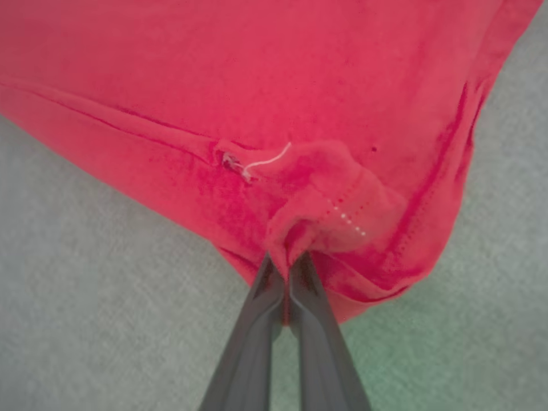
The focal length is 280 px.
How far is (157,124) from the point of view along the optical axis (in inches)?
5.61

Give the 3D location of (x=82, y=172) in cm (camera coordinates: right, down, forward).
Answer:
(-10.2, -1.7, 14.9)

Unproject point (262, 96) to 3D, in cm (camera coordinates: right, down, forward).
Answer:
(-0.6, -5.4, 14.0)

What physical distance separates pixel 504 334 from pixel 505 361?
0.011 metres

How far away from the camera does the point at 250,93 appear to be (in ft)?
0.464

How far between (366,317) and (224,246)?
7.2 centimetres

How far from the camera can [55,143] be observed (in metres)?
0.152

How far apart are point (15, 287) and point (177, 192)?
10.9 centimetres

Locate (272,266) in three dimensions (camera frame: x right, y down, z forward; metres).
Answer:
(0.000, 0.019, 0.088)

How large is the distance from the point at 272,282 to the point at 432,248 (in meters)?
0.077

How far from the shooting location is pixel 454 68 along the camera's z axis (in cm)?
12.5

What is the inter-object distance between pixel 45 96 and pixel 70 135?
30 mm

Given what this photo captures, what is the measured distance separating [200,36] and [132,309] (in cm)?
14.5

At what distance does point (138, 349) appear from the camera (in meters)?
0.135

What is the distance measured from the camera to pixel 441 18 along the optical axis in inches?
4.99

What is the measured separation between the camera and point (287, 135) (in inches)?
5.31

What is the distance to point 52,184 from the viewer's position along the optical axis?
153 mm

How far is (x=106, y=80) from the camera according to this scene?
6.01 inches
